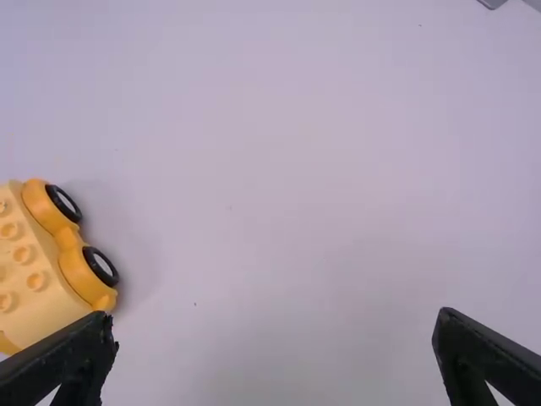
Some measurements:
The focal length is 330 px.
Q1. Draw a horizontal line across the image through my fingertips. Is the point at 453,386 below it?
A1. yes

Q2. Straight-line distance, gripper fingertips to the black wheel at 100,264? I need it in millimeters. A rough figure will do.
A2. 131

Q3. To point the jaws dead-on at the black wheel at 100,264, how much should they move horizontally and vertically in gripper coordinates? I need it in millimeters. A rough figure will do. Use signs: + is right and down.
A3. [-97, 36]

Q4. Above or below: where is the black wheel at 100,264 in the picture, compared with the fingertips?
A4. above

